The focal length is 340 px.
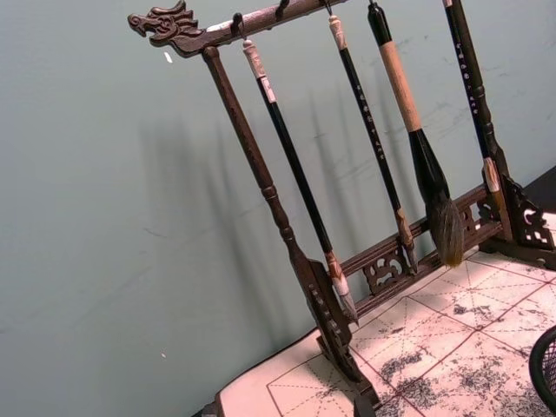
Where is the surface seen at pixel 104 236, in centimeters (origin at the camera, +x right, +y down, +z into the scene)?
(-15.7, 2.4, 31.0)

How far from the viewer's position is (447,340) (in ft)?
0.791

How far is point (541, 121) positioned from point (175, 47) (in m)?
0.481

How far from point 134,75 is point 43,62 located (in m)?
0.071

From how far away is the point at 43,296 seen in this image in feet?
0.986

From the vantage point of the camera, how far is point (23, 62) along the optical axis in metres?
0.279

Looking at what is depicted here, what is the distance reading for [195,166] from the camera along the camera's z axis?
1.076 feet

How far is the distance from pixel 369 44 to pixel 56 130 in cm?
31.4

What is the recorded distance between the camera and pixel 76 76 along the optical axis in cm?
29.0

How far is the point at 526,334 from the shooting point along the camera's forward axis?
22.4cm

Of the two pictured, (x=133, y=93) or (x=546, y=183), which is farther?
(x=546, y=183)

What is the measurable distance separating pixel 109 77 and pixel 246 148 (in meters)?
0.161

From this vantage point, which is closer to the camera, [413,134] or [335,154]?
[413,134]

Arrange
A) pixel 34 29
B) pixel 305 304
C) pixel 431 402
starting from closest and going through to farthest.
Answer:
pixel 431 402 → pixel 34 29 → pixel 305 304

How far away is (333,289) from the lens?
0.250 metres

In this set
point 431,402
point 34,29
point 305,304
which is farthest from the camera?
point 305,304

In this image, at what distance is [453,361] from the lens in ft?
0.750

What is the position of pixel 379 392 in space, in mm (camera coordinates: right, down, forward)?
(70, 124, 231)

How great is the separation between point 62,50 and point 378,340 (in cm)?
35.0

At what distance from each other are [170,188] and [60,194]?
9.3cm

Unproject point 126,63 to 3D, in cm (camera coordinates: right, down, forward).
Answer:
(-13.4, -13.0, 30.1)

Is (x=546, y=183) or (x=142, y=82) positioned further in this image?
(x=546, y=183)

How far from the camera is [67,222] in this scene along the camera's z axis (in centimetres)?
29.9
